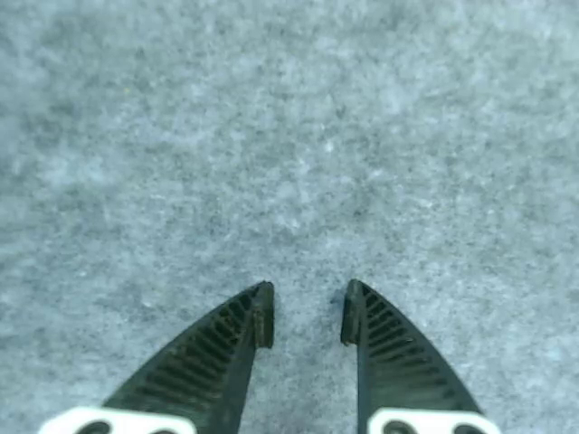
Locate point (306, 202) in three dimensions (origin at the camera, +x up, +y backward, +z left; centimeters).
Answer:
(0.4, -11.9, -0.2)

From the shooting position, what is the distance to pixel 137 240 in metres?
0.12

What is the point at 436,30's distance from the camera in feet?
0.38

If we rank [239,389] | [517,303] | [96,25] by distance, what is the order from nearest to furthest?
[239,389]
[96,25]
[517,303]

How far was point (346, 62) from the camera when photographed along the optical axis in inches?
4.56

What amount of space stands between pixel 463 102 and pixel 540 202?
0.04 m

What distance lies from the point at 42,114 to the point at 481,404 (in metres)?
0.16

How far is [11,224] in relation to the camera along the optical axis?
0.11 meters

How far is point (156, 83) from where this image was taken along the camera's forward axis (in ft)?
0.37

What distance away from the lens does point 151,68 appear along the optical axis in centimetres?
11.2

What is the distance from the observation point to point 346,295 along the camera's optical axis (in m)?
0.12

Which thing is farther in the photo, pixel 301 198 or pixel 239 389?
pixel 301 198

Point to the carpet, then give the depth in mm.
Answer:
(289,136), 117 mm

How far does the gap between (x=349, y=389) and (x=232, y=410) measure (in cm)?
5.6

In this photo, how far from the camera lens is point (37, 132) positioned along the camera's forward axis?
0.11 m

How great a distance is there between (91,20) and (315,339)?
0.358ft

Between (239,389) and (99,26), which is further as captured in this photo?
(99,26)

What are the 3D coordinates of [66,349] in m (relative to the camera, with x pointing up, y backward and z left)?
(-0.038, -0.118, 0.067)
